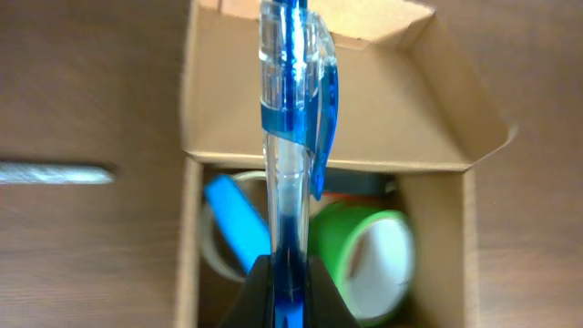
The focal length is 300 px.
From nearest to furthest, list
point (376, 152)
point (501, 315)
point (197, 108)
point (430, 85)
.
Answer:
point (197, 108), point (376, 152), point (430, 85), point (501, 315)

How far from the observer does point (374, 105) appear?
22.2 centimetres

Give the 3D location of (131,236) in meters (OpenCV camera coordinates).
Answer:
(-0.128, 0.057, 0.234)

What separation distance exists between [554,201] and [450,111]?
28.0 cm

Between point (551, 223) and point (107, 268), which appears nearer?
point (107, 268)

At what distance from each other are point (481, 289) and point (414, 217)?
0.17 metres

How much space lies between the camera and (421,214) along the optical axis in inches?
9.51

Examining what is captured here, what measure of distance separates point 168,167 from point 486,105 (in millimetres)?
243

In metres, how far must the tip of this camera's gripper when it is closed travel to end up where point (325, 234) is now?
0.13

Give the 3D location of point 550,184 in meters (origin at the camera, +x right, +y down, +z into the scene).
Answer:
(0.334, 0.025, 0.378)

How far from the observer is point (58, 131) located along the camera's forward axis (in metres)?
0.22

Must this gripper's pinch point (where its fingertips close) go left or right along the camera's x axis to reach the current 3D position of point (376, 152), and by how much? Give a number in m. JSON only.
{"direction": "right", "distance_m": 0.057}

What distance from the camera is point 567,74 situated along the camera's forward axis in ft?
1.31

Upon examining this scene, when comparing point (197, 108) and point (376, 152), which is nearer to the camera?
point (197, 108)

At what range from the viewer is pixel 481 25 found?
0.36m

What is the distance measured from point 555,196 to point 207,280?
0.44 meters

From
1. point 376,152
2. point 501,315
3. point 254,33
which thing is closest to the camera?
point 376,152

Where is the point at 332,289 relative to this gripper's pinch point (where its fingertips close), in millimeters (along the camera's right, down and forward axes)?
(10, -4, -26)

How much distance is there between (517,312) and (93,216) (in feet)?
1.52

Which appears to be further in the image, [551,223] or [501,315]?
[551,223]

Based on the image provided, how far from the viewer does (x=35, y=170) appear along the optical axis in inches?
8.52

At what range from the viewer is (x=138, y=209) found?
23.6cm

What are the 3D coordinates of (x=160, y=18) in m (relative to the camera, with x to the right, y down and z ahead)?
(-0.112, -0.124, 0.249)

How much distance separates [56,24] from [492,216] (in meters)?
0.47

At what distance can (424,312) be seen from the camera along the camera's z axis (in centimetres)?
23.6

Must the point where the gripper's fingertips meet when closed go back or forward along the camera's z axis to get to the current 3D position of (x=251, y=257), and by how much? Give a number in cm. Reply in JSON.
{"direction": "forward", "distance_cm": 8.7}

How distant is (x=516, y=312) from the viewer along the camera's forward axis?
34.9 cm
